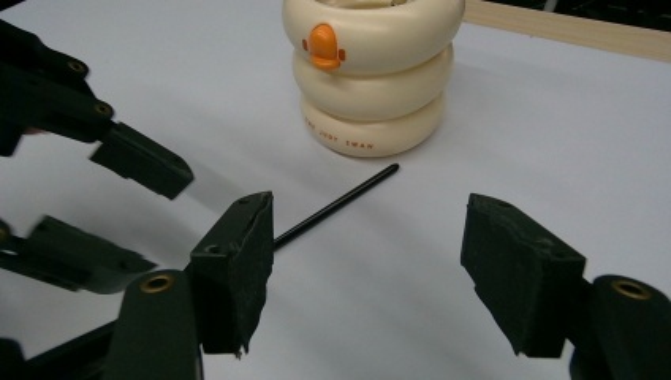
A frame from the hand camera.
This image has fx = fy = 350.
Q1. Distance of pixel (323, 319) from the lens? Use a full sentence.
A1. The distance from the camera to pixel (323, 319) is 6.9 inches.

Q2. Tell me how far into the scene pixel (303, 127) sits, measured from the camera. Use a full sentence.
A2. The z-distance from the camera to pixel (303, 127) is 10.4 inches.

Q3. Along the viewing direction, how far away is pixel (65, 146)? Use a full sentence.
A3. From the lens, pixel (65, 146) is about 11.1 inches away.

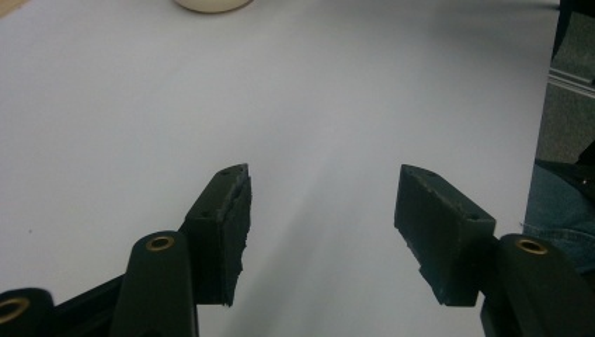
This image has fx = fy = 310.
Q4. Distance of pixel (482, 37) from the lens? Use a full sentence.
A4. The distance from the camera to pixel (482, 37) is 11.7 inches.

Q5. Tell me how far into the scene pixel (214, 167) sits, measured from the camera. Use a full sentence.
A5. The z-distance from the camera to pixel (214, 167) is 8.9 inches.

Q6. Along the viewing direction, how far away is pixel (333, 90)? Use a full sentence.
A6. From the lens, pixel (333, 90) is about 10.4 inches away.

